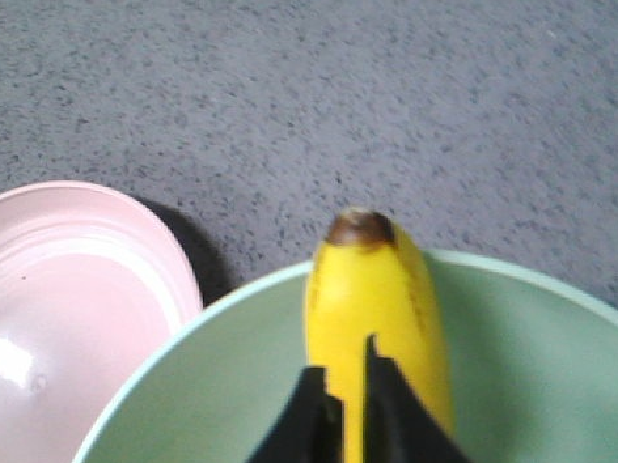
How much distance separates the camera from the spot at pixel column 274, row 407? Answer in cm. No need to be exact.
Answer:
23 cm
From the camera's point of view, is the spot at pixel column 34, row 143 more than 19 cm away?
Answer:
yep
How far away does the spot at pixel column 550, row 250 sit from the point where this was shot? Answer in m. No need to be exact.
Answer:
0.27 m
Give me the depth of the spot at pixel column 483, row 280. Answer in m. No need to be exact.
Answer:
0.18 m
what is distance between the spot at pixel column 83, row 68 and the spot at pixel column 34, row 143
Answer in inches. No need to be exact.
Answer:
2 in
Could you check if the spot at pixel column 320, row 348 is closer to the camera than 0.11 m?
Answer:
nope
